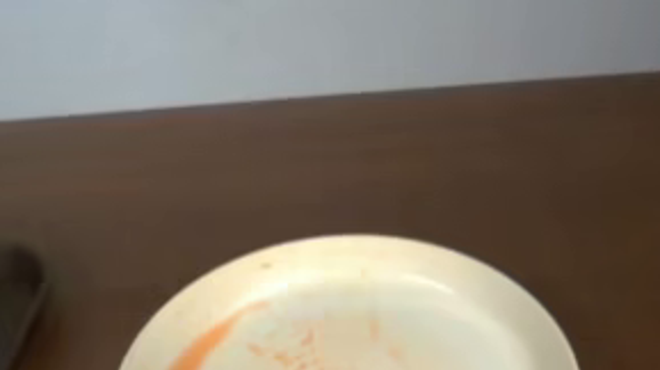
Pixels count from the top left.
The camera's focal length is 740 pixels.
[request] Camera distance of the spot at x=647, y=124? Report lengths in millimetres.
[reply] 538
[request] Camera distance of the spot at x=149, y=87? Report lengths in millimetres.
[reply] 613
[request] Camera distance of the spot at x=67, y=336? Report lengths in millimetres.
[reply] 376
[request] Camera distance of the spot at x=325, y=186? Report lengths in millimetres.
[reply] 494
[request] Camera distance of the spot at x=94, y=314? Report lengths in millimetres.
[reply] 392
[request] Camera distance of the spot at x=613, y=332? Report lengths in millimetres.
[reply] 359
